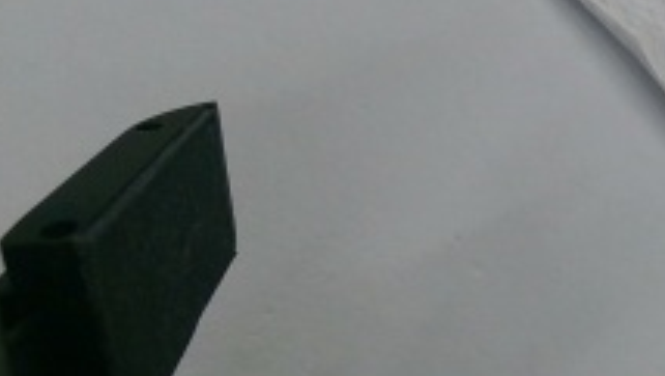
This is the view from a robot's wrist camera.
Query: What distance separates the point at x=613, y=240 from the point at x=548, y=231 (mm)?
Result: 18
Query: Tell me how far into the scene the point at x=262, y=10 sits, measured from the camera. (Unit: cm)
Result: 21.2
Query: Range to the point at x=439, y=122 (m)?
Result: 0.191
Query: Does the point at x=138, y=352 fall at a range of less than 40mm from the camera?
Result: no
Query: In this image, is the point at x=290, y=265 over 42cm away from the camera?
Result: no
